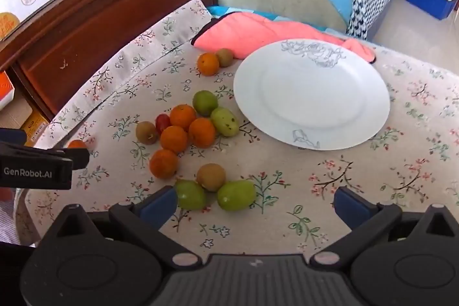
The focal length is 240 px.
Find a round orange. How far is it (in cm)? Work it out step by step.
Pixel: (202, 131)
Endpoints: (195, 120), (210, 146)
Size in the image = √((210 - 195)² + (146 - 120)²) = 30 px
Real size ≈ 3.2 cm
Distance from the camera = focal length · real size / size in the image = 240 · 3.2 / 30 = 25.6 cm
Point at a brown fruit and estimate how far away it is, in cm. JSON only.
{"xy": [146, 134], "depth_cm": 25.8}
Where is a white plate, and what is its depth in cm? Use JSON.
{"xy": [311, 94], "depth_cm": 30.1}
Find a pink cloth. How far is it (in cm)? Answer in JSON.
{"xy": [243, 33], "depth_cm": 36.8}
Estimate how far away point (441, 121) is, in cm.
26.9
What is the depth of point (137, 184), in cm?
24.2
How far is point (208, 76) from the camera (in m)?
0.345
